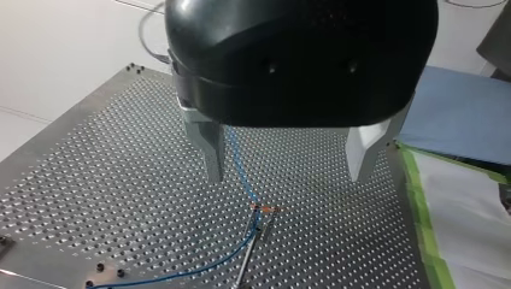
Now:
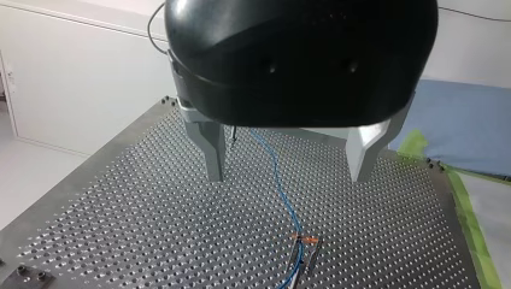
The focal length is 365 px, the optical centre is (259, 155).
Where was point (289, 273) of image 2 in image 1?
[247, 240]
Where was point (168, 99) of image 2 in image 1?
[133, 66]
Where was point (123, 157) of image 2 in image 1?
[86, 124]
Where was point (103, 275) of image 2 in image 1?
[65, 240]
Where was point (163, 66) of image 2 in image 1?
[129, 31]
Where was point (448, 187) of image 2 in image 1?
[401, 164]
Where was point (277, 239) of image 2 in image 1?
[238, 208]
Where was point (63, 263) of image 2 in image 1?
[23, 228]
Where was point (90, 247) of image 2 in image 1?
[52, 213]
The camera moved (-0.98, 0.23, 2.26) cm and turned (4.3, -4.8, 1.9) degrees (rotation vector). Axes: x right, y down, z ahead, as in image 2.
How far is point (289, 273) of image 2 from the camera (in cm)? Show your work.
Match in image 1: (247, 240)
Lens distortion: small
Without the rotation = (247, 240) rotated by (-4.3, 4.8, -1.9) degrees = (281, 269)
Disparity in x = 281 - 289 = -8 px, too small to triangulate
Estimated depth ≈ 59.3 cm
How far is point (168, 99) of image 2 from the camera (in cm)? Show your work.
Match in image 1: (133, 66)
Lens distortion: small
Without the rotation = (133, 66) rotated by (-4.3, 4.8, -1.9) degrees = (166, 100)
Disparity in x = 166 - 168 = -2 px, too small to triangulate
Estimated depth ≈ 108.1 cm
